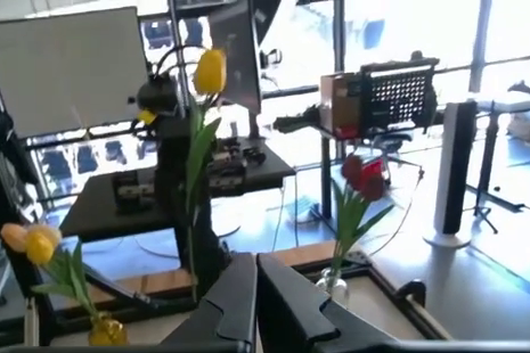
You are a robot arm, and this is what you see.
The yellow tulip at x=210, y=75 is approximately 3.1 cm in width.
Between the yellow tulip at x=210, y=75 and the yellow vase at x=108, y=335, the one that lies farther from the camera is the yellow vase.
